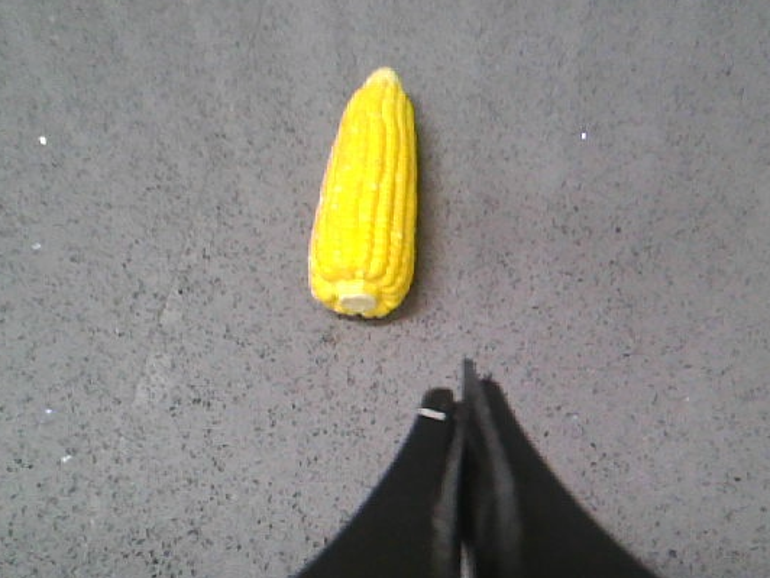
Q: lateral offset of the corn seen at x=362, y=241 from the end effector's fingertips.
Estimate: 4.7cm left.

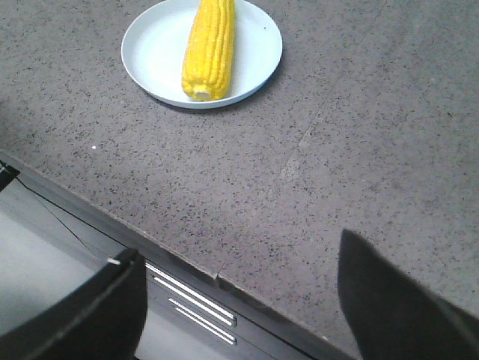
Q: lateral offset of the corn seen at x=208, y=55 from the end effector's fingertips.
Estimate: 3.4cm left.

